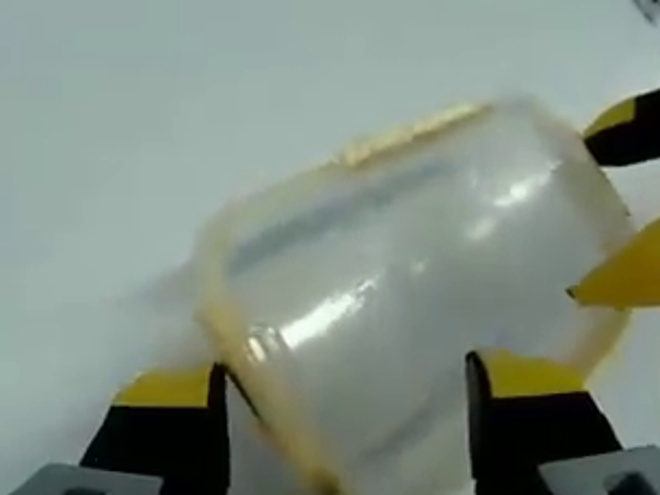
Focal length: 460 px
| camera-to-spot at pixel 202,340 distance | 18.2 cm. |
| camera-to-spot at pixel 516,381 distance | 9.7 cm. |
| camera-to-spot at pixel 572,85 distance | 33.3 cm. |
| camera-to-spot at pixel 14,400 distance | 14.5 cm. |
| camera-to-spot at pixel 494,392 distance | 9.5 cm. |
